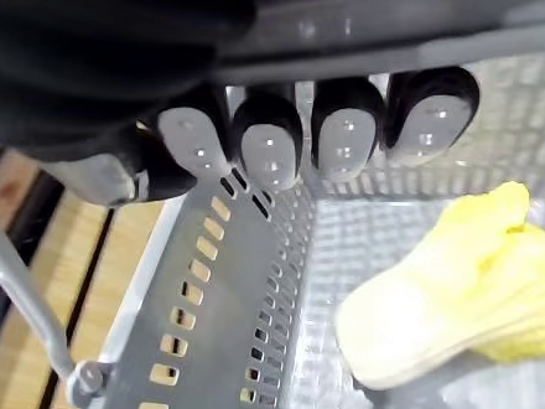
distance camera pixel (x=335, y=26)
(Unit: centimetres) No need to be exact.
6 cm.
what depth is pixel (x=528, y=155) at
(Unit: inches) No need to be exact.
11 in.
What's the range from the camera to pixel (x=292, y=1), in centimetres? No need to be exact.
6 cm.
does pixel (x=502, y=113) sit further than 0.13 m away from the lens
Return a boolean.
True
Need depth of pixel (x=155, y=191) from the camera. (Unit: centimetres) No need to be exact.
10 cm.
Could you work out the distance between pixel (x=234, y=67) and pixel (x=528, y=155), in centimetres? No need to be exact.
30 cm.
